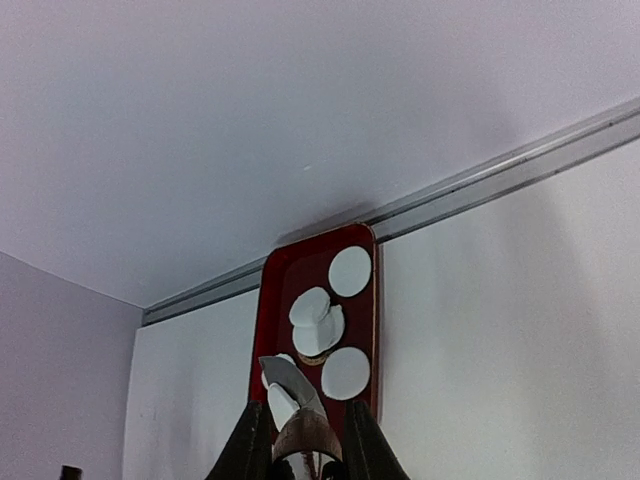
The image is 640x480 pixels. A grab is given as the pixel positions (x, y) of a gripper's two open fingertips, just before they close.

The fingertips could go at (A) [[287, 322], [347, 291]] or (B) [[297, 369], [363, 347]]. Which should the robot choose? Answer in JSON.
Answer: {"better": "A", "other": "slips"}

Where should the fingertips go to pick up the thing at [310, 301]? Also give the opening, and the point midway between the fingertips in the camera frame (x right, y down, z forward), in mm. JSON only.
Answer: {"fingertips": [[290, 332], [345, 291]], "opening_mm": 87, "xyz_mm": [4, 80, 376]}

